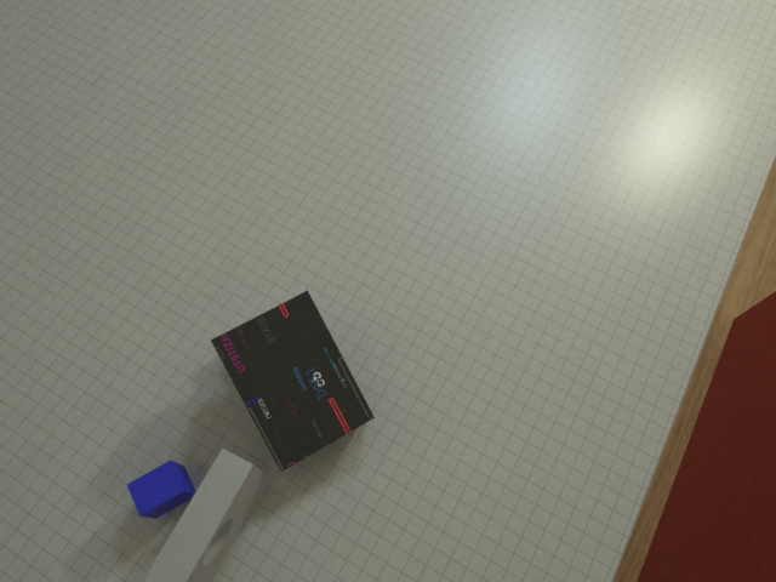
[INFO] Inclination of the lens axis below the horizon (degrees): 66
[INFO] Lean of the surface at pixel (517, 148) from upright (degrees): 90
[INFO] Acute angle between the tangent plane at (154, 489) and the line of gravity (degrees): 90
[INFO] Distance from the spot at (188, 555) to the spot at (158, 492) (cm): 6
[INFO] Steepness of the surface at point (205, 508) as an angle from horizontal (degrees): 0
